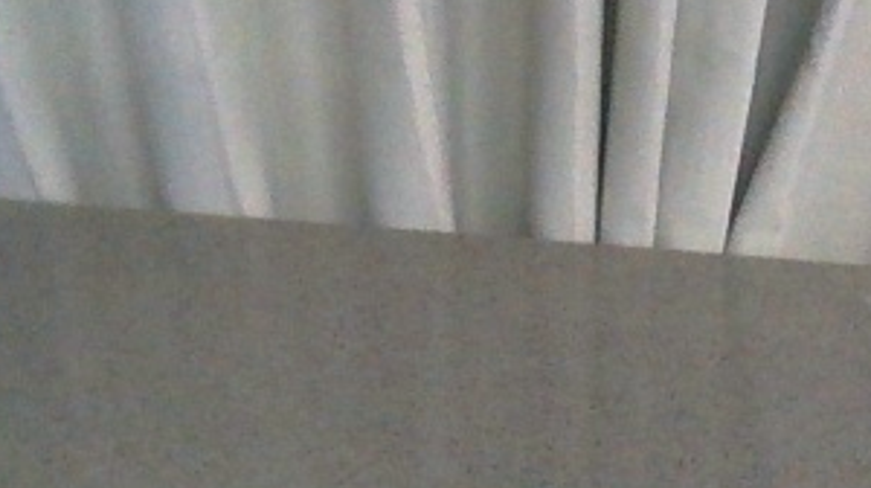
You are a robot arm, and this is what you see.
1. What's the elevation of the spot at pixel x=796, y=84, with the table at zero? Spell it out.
Four inches
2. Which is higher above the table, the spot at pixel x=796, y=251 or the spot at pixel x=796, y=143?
The spot at pixel x=796, y=143
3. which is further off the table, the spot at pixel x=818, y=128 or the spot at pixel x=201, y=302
The spot at pixel x=818, y=128
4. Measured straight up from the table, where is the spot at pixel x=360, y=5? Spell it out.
Five inches
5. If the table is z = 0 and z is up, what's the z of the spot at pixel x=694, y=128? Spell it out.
Three inches
